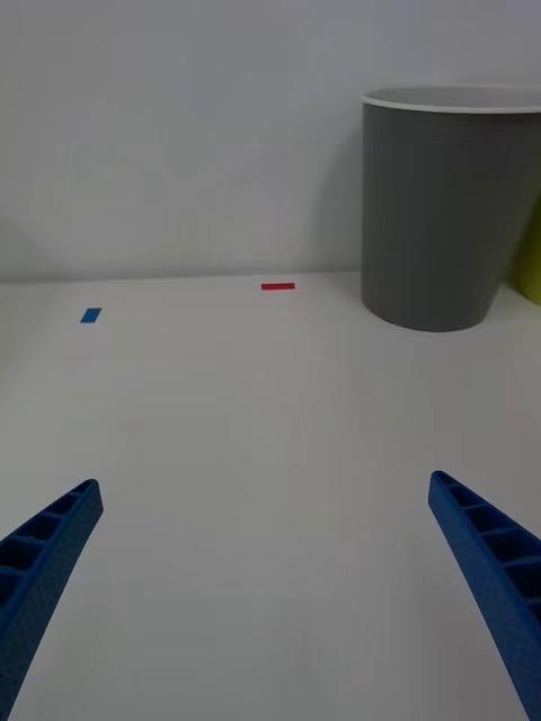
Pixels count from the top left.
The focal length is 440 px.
**How far into the scene is the spot at pixel x=389, y=264, counting from the camera? Use a full sentence.**
From the look of it, the spot at pixel x=389, y=264 is 48.4 cm from the camera.

**Find the depth of the spot at pixel x=117, y=428. Use a full sentence.**
In this image, the depth of the spot at pixel x=117, y=428 is roughly 38.8 cm.

**Depth check: which is nearer the camera, the spot at pixel x=124, y=78 or the spot at pixel x=428, y=457? Use a full sentence.**
Of the two, the spot at pixel x=124, y=78 and the spot at pixel x=428, y=457, the one nearest the camera is the spot at pixel x=428, y=457.

**Given 85 cm, is the spot at pixel x=44, y=404 nearer the camera than that?**
yep

**Estimate depth: the spot at pixel x=424, y=501. Use a full sentence.**
Seen from the camera, the spot at pixel x=424, y=501 lies at a depth of 31.8 cm.

**Depth reading at the spot at pixel x=56, y=635? Use a full sentence.**
Measured from the camera, the spot at pixel x=56, y=635 is 24.9 cm away.

**Give an estimate of the distance between the spot at pixel x=424, y=501 and the spot at pixel x=44, y=404. Use a full sentence.**
The spot at pixel x=424, y=501 and the spot at pixel x=44, y=404 are 34.3 cm apart.

**how far is it the spot at pixel x=389, y=264 to the spot at pixel x=56, y=635
Use a full sentence.**
The segment joining the spot at pixel x=389, y=264 and the spot at pixel x=56, y=635 has a length of 43.4 cm.

